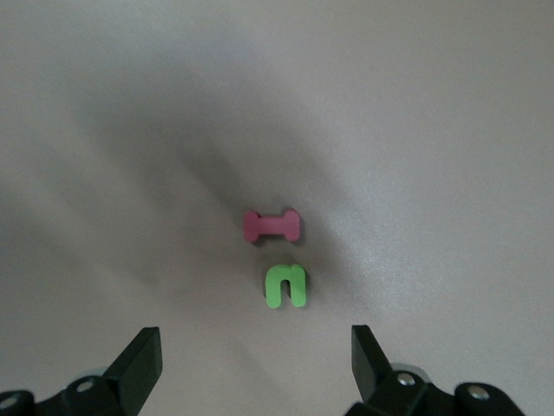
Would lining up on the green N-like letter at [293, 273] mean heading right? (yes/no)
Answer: Yes
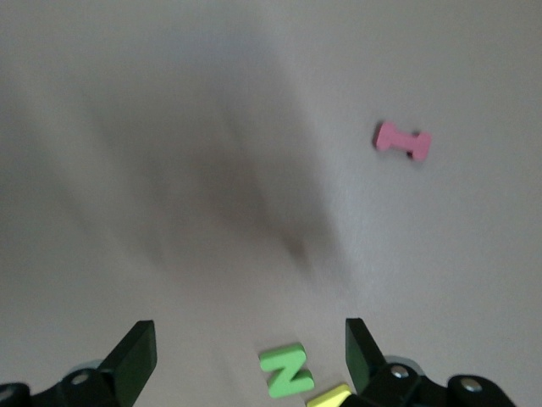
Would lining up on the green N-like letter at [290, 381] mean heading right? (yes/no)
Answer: Yes
